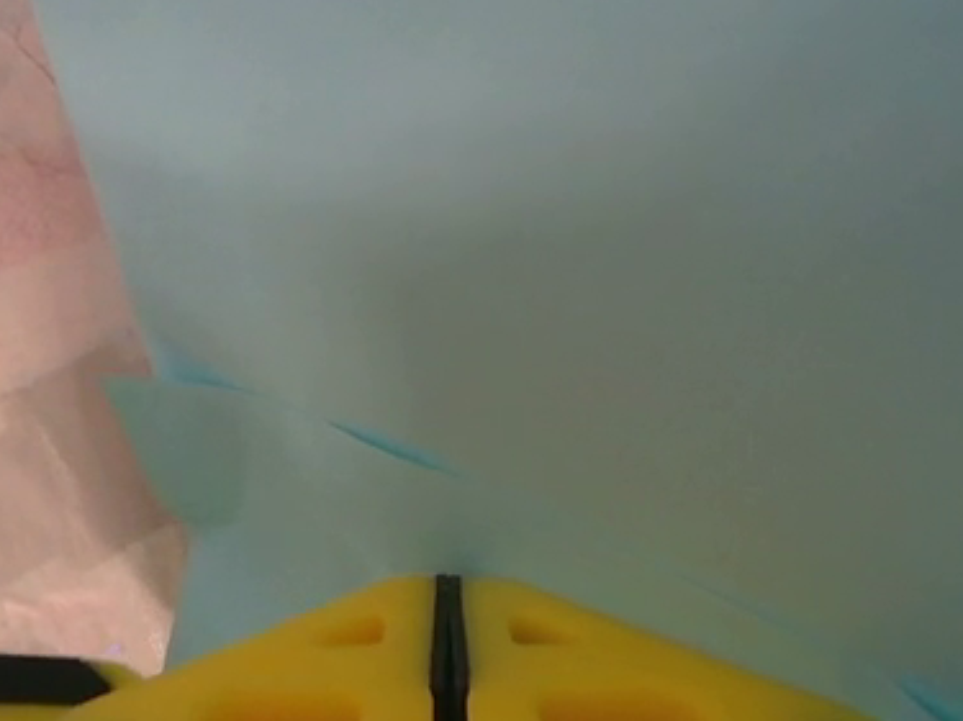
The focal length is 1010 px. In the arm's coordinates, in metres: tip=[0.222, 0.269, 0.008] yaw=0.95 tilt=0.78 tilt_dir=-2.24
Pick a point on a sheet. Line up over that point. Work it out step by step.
Sheet: at (656, 91)
Spot straight below the gripper: (466, 617)
Gap right in the picture ≈ 0.017 m
Gap up in the picture ≈ 0.054 m
Picture right, in the arm's axes = (cos(yaw), sin(yaw)) = (cos(0.95), sin(0.95)) = (0.582, 0.813)
Picture up, in the arm's axes = (-sin(yaw), cos(yaw)) = (-0.813, 0.582)
Move = gap right * picture right + gap up * picture up = 0.017 * (0.582, 0.813) + 0.054 * (-0.813, 0.582) = (-0.034, 0.045) m
Goal = tip + move = (0.222, 0.269) + (-0.034, 0.045) = (0.188, 0.314) m
Distance to move = sqrt((-0.034)^2 + 0.045^2) = 0.056 m
Lined up before the move (within 0.02 m)? 0.056 >= 0.02, so no
